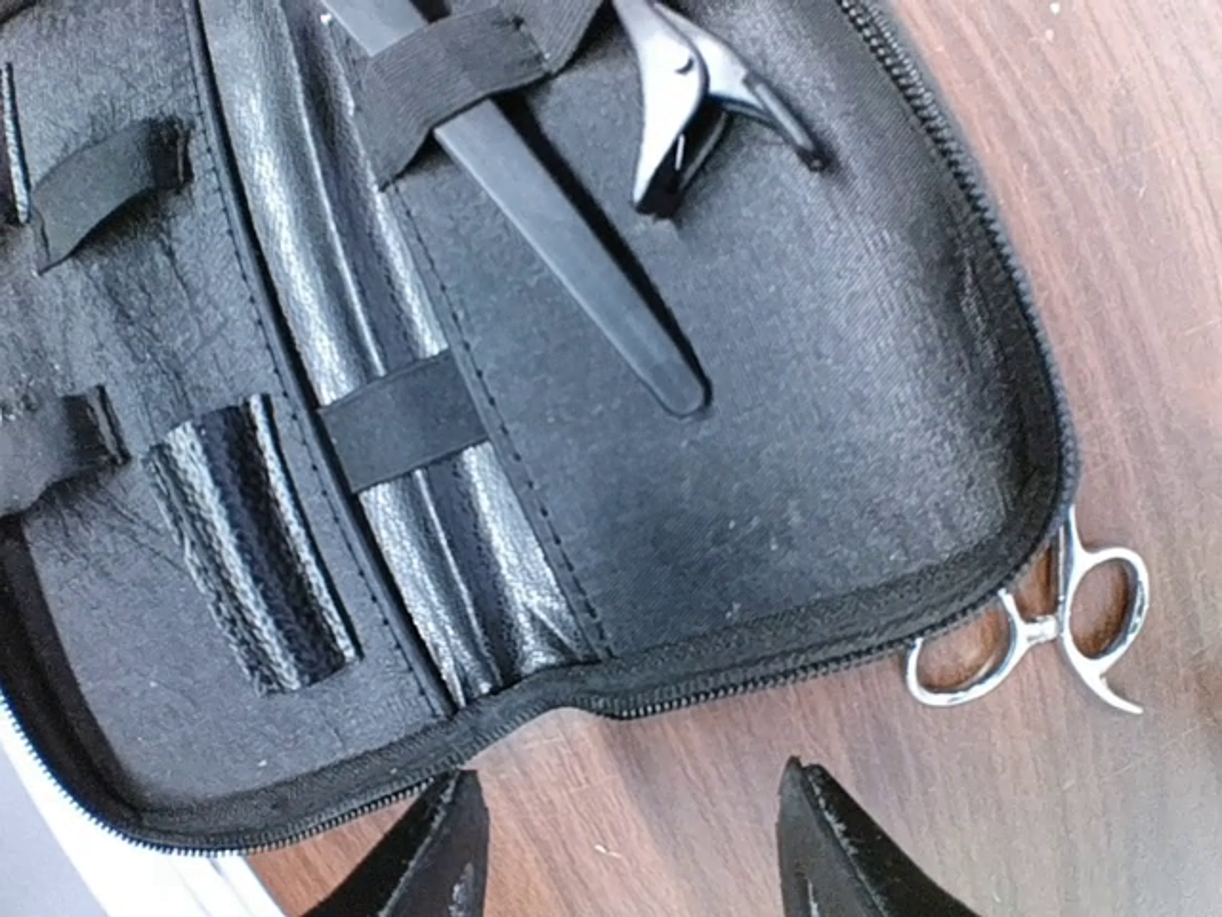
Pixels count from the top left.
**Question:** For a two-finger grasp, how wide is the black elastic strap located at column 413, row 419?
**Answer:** 0.017 metres.

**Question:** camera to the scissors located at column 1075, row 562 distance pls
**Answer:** 0.102 metres.

